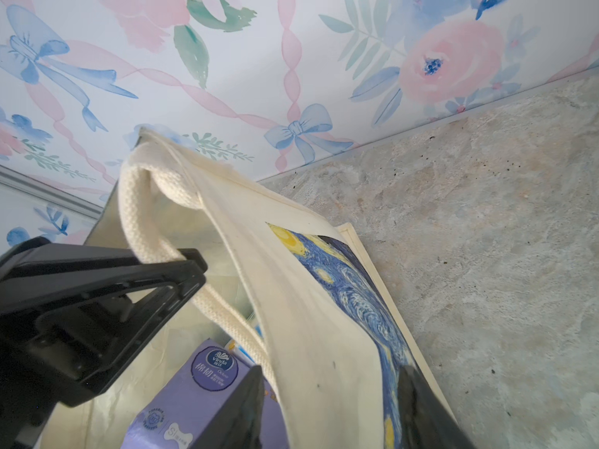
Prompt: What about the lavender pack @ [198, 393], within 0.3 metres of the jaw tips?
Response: yes

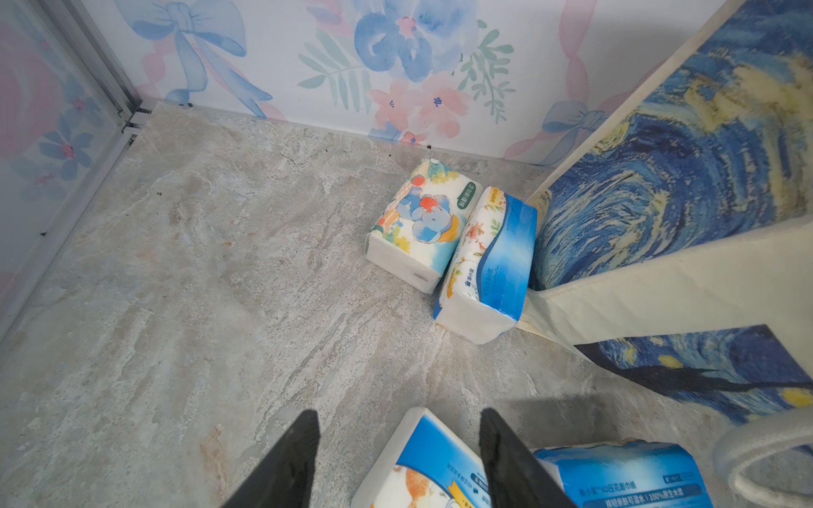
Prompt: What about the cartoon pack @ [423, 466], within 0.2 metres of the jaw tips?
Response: yes

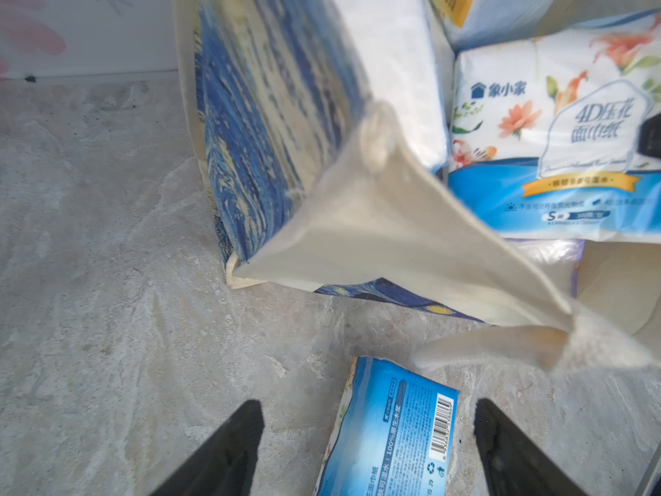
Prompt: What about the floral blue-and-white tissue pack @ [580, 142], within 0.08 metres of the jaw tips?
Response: no

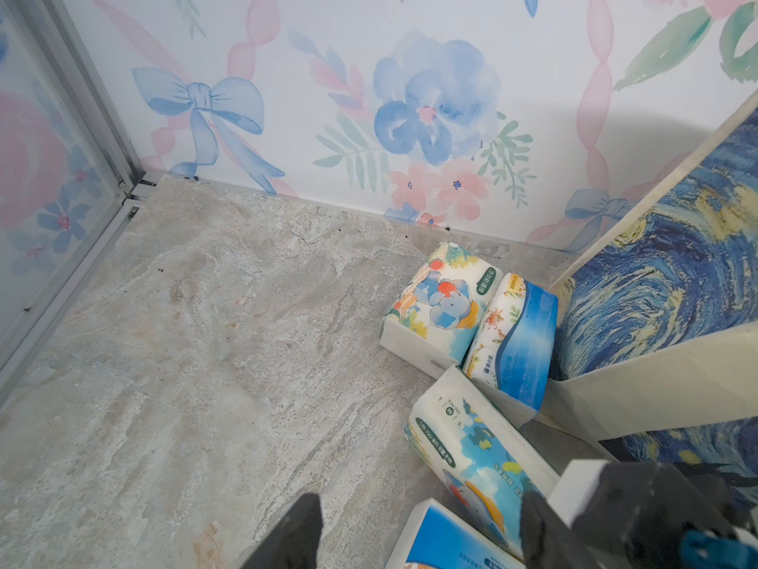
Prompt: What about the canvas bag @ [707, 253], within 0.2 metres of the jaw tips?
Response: no

